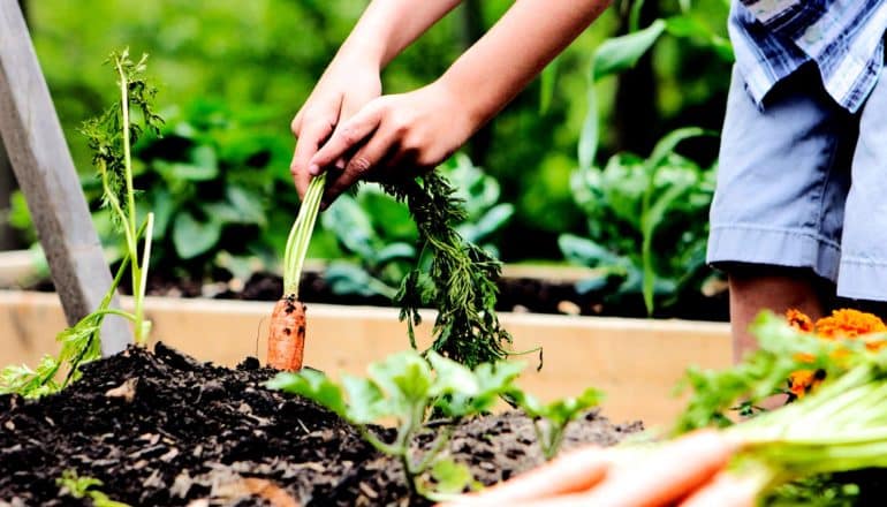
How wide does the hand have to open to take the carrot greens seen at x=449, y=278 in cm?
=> Approx. 8 cm.
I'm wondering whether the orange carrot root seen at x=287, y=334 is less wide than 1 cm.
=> No.
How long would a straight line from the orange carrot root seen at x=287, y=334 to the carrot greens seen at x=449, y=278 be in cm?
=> Approx. 12 cm.
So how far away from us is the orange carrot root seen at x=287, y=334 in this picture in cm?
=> Approx. 108 cm.
